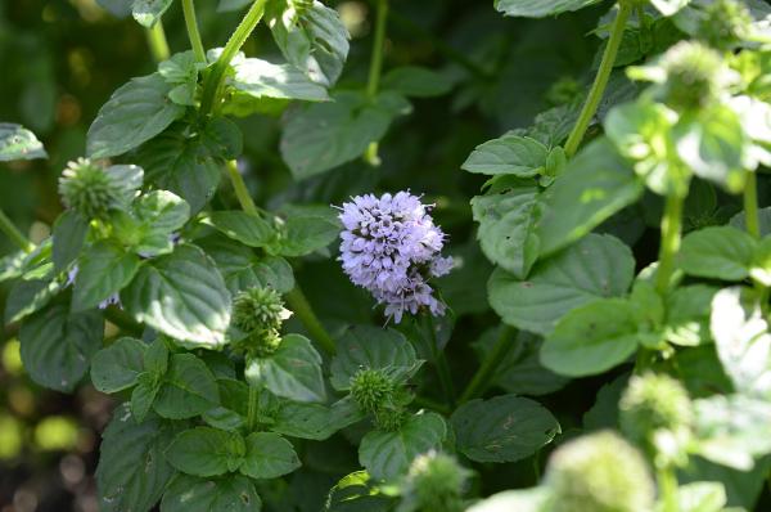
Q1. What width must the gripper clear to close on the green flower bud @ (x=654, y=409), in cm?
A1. 1.6 centimeters.

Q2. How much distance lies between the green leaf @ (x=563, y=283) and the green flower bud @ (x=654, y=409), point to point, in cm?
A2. 6.7 centimeters.

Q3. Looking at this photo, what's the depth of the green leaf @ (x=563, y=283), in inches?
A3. 15.3 inches.

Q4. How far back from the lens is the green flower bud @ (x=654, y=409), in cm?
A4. 32.9 centimeters.

